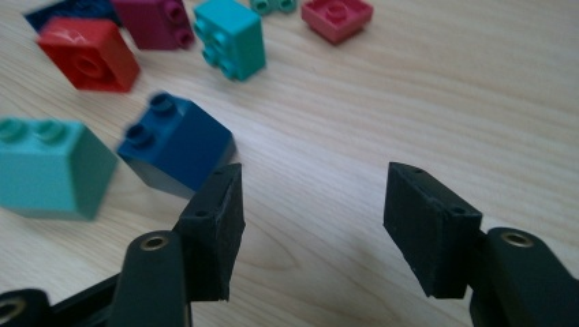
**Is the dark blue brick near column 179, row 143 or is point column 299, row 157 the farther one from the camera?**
Point column 299, row 157

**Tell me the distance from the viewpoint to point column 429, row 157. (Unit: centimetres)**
~13.3cm

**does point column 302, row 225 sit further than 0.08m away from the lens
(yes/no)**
Yes

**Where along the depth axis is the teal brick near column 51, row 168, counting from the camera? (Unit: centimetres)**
~10.8cm

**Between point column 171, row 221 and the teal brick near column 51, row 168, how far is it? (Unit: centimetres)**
~4.7cm

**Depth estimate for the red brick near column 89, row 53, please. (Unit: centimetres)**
~13.3cm

